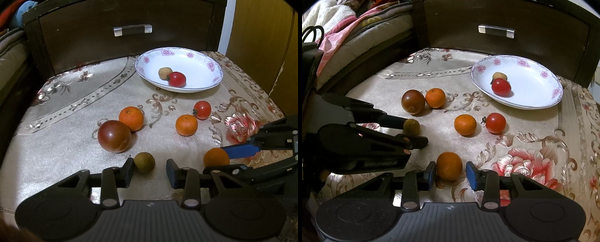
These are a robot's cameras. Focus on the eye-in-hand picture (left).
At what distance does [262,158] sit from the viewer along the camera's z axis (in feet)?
0.52

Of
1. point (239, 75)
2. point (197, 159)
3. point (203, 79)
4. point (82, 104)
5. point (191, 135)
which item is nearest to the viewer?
point (197, 159)

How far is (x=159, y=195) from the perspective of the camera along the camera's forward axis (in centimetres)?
14.2

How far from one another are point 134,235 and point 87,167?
142 millimetres

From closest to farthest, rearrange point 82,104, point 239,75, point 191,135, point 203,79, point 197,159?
point 197,159 → point 191,135 → point 82,104 → point 203,79 → point 239,75

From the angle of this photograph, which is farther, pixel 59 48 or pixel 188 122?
pixel 59 48

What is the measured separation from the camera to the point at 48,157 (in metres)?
0.16

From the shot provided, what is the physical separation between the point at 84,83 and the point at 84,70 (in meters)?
0.05

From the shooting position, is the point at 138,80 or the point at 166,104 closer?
the point at 166,104

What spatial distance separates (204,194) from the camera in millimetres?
139

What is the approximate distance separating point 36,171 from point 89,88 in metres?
0.19

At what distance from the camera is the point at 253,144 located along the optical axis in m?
0.12

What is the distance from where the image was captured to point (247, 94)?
9.68 inches

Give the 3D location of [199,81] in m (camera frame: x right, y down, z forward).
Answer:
(0.102, -0.098, 0.259)

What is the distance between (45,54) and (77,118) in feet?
0.73

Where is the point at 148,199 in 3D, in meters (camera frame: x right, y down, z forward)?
(-0.002, 0.077, 0.140)

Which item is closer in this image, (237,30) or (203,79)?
(203,79)

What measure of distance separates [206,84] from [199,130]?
10.9cm

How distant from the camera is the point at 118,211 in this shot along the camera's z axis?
5.1 centimetres

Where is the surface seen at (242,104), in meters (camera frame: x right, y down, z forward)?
(0.183, -0.048, 0.228)

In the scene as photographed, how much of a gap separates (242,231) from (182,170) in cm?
7.5

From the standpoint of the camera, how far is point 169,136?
19.2 cm

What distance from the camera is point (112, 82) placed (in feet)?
0.88
